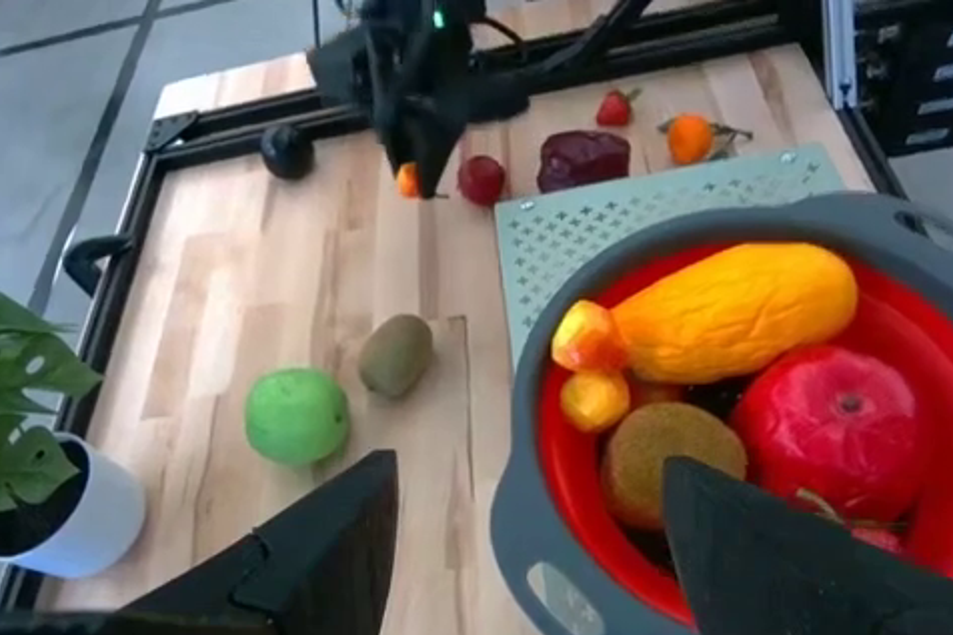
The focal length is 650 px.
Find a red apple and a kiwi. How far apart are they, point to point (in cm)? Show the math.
Red apple: at (839, 431), depth ≈ 24.8 cm
Kiwi: at (639, 451), depth ≈ 25.8 cm
Offset in the image plane ≈ 7.5 cm
Depth offset = 25.8 − 24.8 = 1.0 cm
Total distance = √(offset in the image plane² + depth offset²) = √(7.5² + 1.0²) = 7.6 cm
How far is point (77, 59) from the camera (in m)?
2.747
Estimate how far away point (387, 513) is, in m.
0.095
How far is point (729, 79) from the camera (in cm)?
66.2
